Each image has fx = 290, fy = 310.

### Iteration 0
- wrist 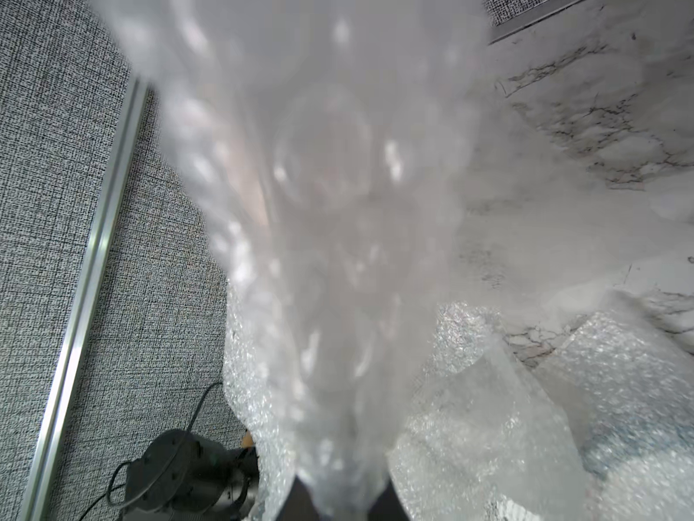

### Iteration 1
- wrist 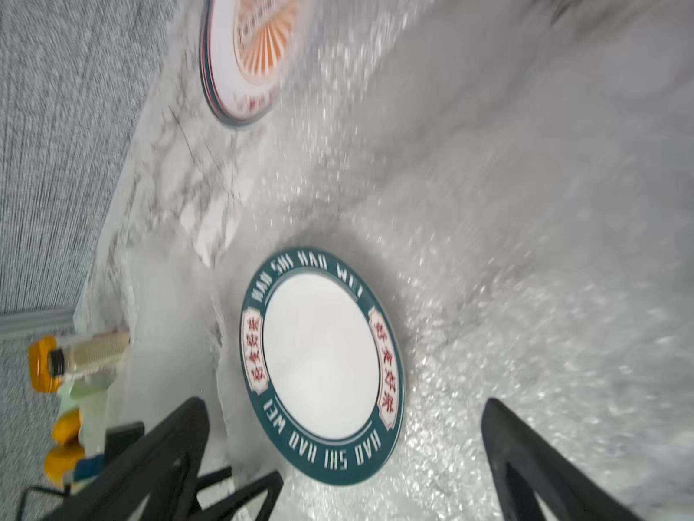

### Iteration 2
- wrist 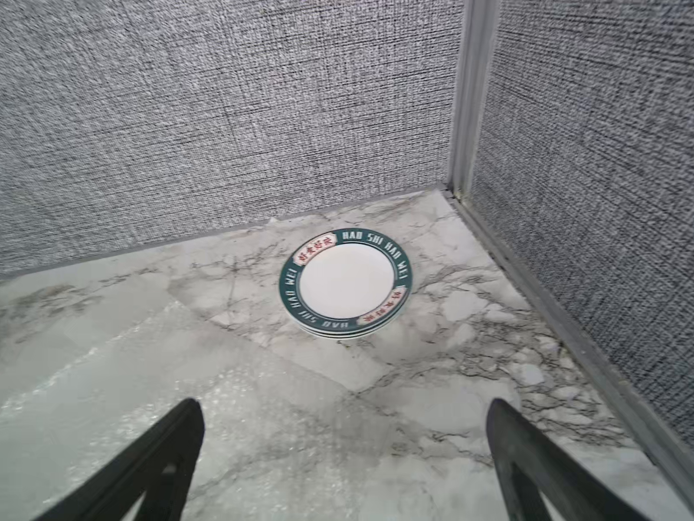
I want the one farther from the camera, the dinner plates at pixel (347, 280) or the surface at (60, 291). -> the surface at (60, 291)
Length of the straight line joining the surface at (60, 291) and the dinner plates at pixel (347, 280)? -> 51.5 cm
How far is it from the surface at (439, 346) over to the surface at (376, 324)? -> 7.6 cm
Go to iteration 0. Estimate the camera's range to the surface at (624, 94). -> 30.0 cm
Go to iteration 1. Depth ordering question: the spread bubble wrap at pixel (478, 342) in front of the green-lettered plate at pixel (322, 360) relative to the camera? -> yes
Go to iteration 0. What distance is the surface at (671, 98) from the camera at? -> 27.3 cm
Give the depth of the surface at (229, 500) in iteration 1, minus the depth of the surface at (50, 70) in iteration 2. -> -13.8 cm
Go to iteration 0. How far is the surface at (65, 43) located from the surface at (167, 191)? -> 27.8 cm
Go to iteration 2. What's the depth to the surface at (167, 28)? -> 40.9 cm
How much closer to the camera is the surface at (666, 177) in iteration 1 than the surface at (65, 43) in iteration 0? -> 38.6 cm
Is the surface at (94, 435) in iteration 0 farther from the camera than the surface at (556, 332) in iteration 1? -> yes
